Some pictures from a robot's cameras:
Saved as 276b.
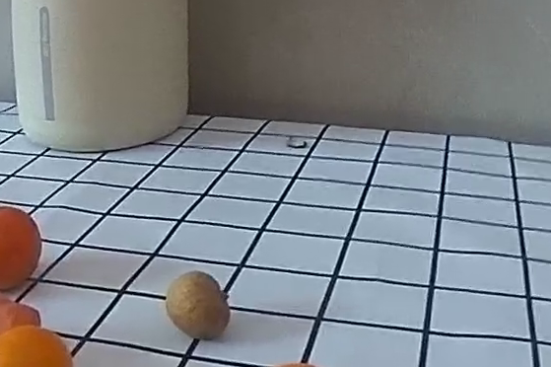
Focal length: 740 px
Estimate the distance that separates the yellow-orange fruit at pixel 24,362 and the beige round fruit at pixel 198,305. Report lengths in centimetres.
8.2 centimetres

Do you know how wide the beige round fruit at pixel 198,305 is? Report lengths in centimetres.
3.1 centimetres

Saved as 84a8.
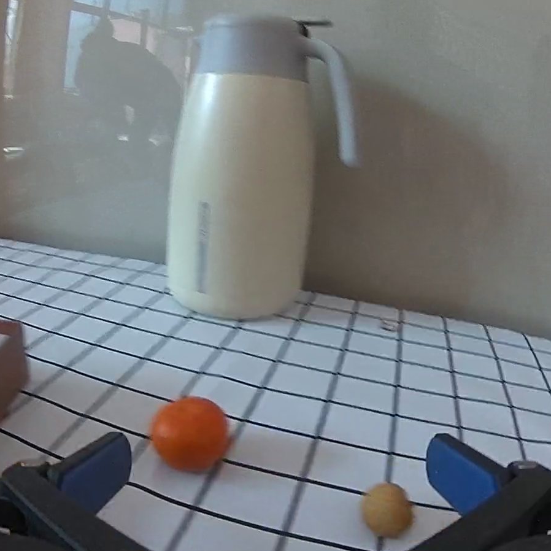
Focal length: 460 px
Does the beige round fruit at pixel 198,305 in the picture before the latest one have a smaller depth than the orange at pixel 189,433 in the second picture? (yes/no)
no

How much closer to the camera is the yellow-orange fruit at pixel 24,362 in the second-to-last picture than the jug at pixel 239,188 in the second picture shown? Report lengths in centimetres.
13.4 centimetres

